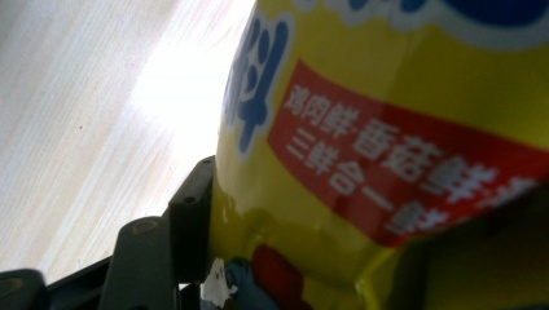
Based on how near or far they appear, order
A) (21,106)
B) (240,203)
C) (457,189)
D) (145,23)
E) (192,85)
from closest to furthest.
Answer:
(457,189), (240,203), (21,106), (145,23), (192,85)

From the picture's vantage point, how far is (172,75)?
232 mm

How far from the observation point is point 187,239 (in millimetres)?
90

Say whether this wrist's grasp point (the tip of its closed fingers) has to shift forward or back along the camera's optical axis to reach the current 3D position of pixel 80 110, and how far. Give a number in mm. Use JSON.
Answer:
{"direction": "forward", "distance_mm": 55}

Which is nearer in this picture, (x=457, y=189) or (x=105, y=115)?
(x=457, y=189)

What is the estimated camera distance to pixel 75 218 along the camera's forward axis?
200mm

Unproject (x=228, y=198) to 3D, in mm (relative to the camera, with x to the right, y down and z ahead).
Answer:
(-12, 12, 76)

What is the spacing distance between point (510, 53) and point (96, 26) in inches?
7.22

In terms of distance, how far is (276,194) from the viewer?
62 mm

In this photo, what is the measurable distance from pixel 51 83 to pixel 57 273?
147 mm

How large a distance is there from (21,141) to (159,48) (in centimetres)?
10.4

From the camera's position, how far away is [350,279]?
0.181 feet

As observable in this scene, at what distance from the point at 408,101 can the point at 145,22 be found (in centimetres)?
18.9

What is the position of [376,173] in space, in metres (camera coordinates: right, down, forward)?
(0.018, 0.003, 0.050)

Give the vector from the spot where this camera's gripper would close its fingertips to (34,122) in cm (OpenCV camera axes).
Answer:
(-13.4, -2.4, 3.3)

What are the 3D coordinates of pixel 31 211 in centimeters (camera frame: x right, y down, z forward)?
(-14.5, 3.4, 16.7)

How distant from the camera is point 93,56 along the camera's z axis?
0.524ft

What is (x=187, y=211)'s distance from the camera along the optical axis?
0.290ft

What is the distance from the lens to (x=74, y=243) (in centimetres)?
20.9

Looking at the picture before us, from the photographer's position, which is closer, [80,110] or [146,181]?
[80,110]

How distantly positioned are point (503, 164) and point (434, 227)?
0.015m

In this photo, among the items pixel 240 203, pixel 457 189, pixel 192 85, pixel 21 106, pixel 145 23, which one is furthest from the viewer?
pixel 192 85

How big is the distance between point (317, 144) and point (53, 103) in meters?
0.161

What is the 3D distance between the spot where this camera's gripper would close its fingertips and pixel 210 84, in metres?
0.209

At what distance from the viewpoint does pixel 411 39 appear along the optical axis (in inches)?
1.76

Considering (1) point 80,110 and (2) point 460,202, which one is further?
(1) point 80,110

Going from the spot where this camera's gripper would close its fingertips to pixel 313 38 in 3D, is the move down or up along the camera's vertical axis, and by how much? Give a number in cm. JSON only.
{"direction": "up", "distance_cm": 2.9}
